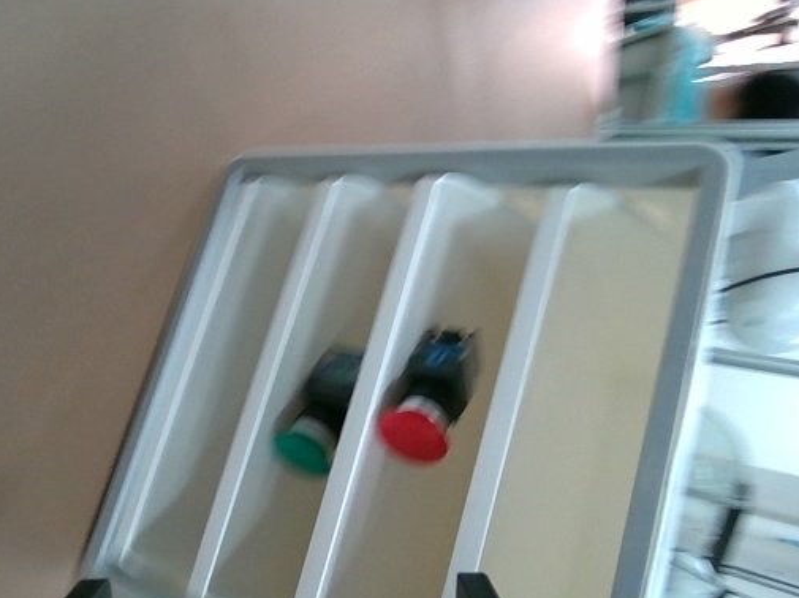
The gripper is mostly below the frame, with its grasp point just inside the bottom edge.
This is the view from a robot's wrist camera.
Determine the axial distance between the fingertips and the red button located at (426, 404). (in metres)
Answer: 0.151
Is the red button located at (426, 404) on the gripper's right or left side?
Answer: right
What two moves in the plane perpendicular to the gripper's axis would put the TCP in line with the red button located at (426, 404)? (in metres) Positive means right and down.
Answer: 0.061, -0.027
